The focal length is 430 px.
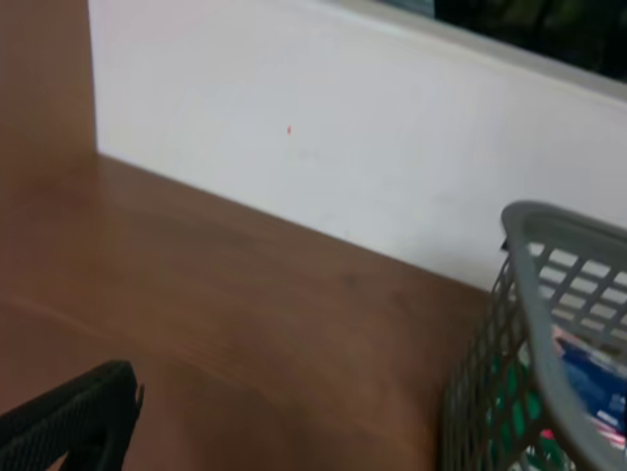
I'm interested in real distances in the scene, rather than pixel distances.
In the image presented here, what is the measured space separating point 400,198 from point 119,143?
522mm

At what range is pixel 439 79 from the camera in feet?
1.922

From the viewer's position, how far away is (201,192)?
2.580 ft

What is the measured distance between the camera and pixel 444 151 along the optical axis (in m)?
0.635

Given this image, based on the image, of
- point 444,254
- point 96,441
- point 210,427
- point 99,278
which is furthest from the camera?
point 444,254

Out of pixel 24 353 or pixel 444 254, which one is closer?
pixel 24 353

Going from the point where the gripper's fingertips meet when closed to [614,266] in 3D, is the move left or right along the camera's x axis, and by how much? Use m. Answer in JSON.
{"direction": "right", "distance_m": 0.309}

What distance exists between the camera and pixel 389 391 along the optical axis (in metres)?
0.529

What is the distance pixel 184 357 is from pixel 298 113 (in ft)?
1.293

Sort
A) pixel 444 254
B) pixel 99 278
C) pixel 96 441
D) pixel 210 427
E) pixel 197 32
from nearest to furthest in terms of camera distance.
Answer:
pixel 96 441 < pixel 210 427 < pixel 99 278 < pixel 197 32 < pixel 444 254

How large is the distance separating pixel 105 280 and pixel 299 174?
0.336m

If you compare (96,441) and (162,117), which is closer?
(96,441)

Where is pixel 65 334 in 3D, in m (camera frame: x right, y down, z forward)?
(-0.282, 0.113, 0.501)

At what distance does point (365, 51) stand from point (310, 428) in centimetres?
49.5

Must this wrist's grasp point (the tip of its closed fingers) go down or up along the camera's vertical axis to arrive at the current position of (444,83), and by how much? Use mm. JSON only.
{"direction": "up", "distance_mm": 249}

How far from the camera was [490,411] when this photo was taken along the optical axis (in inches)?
13.12

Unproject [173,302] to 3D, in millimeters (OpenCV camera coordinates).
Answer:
(-184, 89, 572)

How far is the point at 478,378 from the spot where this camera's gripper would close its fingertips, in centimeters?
33.6

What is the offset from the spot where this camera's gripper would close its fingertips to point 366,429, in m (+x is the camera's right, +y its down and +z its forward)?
(0.055, 0.188, 0.385)

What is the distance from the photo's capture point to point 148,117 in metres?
0.754

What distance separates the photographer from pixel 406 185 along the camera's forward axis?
68.1 centimetres

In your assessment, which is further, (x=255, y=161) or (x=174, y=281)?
(x=255, y=161)

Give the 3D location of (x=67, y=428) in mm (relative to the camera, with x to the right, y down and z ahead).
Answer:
(-42, 33, 75)

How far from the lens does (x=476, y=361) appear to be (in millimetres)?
401

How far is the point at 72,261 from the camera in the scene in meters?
0.592

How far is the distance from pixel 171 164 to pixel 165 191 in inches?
2.37

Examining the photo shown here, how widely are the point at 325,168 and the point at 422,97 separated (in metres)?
0.192
